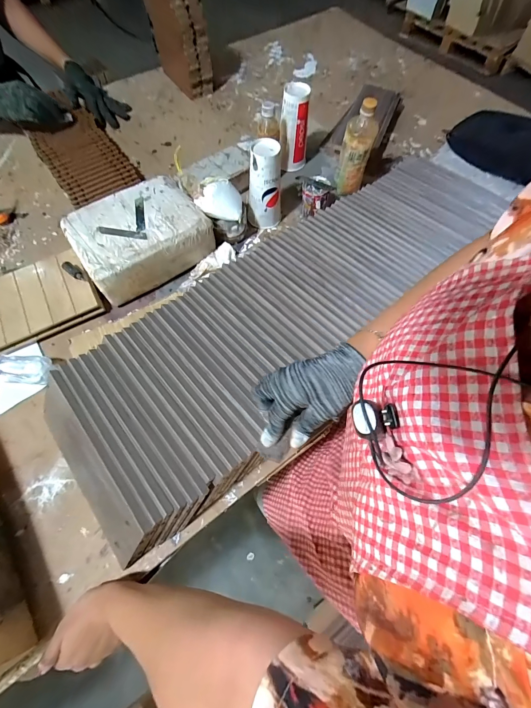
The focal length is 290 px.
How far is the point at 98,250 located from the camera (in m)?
0.573

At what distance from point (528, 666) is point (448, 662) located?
3.9 centimetres

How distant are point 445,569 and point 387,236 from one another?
57.1 cm

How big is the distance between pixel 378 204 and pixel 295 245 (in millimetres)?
211

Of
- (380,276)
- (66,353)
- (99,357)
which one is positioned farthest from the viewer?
(66,353)

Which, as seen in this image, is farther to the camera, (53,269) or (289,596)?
(289,596)

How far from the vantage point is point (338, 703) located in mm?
149

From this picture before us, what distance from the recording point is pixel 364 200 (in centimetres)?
62.4

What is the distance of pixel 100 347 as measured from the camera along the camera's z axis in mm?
484

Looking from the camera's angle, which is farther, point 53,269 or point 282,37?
point 282,37

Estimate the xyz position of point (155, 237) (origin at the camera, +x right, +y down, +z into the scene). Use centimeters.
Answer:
(-22.2, -23.3, 59.0)

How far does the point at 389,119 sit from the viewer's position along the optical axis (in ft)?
2.659

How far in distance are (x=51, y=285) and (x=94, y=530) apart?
0.483 metres

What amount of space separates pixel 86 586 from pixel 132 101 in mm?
1251

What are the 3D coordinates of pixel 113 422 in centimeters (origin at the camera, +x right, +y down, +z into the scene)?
(-22.5, 10.1, 43.4)

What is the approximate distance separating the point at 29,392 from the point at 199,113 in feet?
3.111

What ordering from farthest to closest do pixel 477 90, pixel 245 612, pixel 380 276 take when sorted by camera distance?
pixel 477 90, pixel 380 276, pixel 245 612

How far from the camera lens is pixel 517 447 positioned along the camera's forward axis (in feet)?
0.471

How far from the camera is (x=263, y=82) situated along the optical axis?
1.003m

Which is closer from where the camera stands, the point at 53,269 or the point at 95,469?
the point at 95,469

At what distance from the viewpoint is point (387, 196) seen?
0.630 metres

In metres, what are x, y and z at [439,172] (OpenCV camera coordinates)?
(0.387, -0.404, 0.652)

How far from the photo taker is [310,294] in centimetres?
51.5
